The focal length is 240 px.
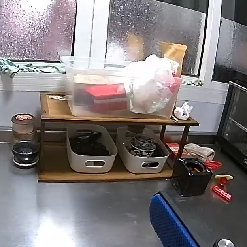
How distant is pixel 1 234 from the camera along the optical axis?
0.43 meters

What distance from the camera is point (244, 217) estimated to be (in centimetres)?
64.8

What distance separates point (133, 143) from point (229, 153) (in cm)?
51.8

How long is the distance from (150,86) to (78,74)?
200 mm

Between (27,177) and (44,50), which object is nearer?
(27,177)

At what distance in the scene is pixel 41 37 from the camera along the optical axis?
75.3 cm

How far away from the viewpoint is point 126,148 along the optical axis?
784 mm

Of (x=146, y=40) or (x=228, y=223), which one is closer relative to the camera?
(x=228, y=223)

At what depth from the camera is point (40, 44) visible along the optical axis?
0.76 metres

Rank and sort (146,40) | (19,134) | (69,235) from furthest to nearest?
(146,40) → (19,134) → (69,235)

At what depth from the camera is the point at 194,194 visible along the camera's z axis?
717mm

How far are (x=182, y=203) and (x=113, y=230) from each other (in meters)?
0.24

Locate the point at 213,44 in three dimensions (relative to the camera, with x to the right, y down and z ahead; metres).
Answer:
(0.398, -0.320, 0.944)

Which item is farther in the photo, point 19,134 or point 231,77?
point 231,77

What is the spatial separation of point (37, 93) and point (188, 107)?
1.640ft

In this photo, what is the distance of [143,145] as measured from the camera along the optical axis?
740 millimetres

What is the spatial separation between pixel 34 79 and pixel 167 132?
0.57 meters

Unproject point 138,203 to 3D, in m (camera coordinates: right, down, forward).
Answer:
(0.048, 0.214, 0.639)

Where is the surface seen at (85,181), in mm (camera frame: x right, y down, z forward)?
(-106, 167, 685)

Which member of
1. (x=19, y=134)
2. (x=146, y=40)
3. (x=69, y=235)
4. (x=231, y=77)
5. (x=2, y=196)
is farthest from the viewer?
(x=231, y=77)

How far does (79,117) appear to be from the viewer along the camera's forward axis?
2.025 feet

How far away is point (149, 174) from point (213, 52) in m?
0.58

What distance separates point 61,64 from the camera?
804 mm
